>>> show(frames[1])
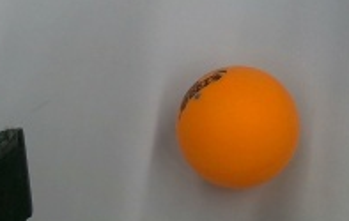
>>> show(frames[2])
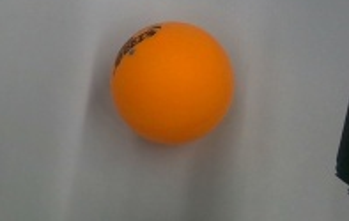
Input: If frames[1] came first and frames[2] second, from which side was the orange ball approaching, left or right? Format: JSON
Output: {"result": "right"}
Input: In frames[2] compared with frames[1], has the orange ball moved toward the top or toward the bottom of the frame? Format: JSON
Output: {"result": "toward the top"}
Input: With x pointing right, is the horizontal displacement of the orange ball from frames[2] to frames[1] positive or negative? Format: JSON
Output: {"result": "positive"}
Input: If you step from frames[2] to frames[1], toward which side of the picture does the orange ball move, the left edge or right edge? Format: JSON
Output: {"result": "right edge"}
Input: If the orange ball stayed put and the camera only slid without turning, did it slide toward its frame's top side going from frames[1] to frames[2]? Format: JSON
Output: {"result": "no"}
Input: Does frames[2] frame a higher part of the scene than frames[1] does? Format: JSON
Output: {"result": "no"}
